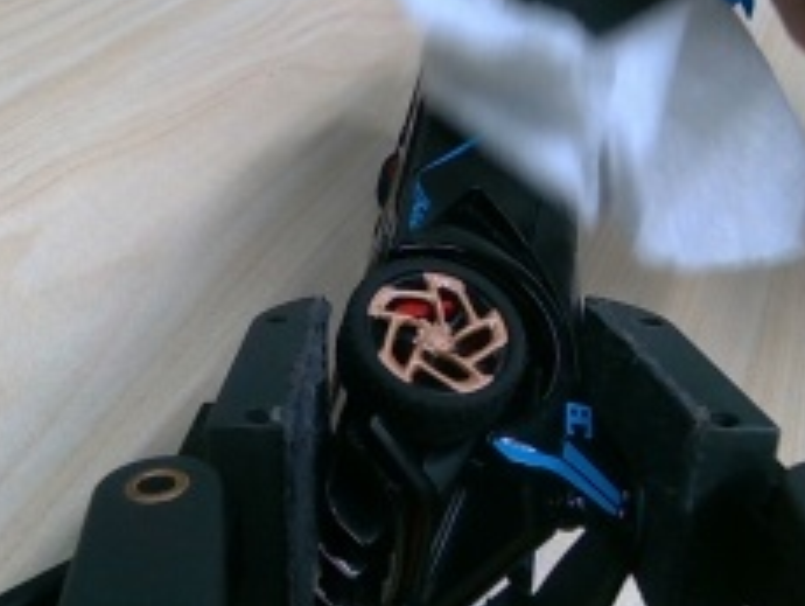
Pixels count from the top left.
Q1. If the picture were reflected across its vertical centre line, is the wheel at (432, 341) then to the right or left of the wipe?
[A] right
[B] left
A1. [A]

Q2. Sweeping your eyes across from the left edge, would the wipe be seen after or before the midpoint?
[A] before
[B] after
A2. [B]

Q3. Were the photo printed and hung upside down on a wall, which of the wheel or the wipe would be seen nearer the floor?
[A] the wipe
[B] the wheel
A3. [A]

